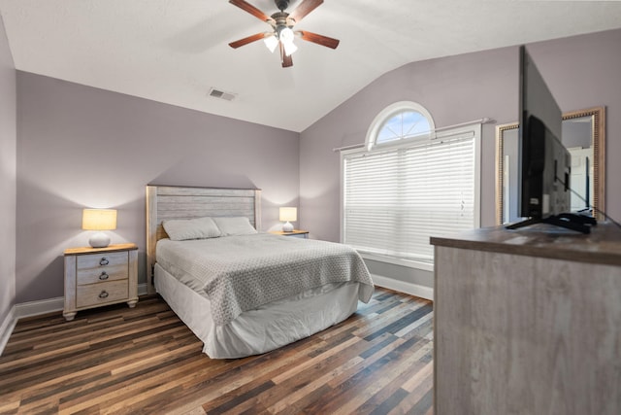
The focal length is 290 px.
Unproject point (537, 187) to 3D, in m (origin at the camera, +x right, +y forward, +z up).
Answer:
(0.77, 0.98, 0.07)

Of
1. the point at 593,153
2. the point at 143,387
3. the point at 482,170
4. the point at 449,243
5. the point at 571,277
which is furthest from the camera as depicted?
the point at 482,170

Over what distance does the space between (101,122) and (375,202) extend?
3494 millimetres

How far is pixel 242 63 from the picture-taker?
323 cm

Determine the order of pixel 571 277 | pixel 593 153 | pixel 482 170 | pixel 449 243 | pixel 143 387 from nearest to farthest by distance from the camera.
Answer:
pixel 571 277 → pixel 449 243 → pixel 143 387 → pixel 593 153 → pixel 482 170

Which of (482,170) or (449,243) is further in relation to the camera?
(482,170)

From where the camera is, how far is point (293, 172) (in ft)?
16.6

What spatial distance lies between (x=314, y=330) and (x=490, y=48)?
10.6 ft

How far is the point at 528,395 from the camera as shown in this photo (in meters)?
0.76

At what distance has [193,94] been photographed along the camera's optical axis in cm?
365

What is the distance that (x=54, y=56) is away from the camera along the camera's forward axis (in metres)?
2.77

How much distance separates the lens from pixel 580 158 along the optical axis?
2.36 meters

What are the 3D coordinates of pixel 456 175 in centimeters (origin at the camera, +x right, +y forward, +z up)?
(163, 321, 36)

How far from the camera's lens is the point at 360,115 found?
163 inches

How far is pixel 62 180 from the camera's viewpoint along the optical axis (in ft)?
10.1

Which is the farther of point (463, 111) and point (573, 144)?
point (463, 111)

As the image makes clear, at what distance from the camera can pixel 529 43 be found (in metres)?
2.69

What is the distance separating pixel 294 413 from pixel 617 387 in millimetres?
1413

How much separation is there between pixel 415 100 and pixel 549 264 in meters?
3.20

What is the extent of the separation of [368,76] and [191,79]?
7.27 ft

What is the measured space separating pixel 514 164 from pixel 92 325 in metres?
4.29

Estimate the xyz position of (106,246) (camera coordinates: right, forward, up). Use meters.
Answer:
(-2.20, 3.10, -0.42)

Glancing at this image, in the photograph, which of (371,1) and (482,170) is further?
(482,170)
